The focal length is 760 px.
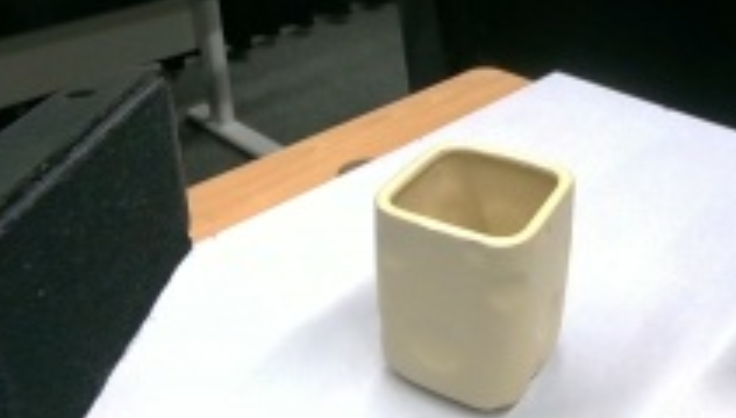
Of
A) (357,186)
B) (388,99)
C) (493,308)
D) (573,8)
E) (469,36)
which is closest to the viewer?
(493,308)

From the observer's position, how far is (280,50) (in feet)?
8.796

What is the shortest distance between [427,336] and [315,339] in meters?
0.093

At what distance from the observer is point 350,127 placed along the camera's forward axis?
0.716m

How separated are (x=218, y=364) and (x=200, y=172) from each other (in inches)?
60.99

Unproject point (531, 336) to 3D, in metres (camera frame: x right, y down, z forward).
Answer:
(0.080, 0.062, 0.369)

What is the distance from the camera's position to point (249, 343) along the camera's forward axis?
451 mm

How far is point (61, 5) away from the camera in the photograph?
6.995ft

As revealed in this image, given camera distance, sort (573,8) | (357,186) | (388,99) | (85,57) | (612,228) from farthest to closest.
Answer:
(388,99), (85,57), (573,8), (357,186), (612,228)

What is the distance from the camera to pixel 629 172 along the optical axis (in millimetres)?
583

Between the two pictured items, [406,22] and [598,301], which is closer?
[598,301]

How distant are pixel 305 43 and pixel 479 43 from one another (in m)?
1.152

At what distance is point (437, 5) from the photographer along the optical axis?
1671 millimetres

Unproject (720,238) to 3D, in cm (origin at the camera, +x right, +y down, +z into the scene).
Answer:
(24.2, 2.1, 49.9)

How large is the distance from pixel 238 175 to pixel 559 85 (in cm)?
32.2

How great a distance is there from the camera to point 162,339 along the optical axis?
1.503 feet

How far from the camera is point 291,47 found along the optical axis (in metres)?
2.700

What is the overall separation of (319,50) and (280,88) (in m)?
0.352

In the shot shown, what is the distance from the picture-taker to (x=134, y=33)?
1.889 meters

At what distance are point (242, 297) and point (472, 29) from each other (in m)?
1.304

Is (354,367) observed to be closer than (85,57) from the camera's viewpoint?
Yes

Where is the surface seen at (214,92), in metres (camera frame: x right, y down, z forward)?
(-0.398, -0.311, 2.043)

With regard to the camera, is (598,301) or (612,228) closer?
(598,301)
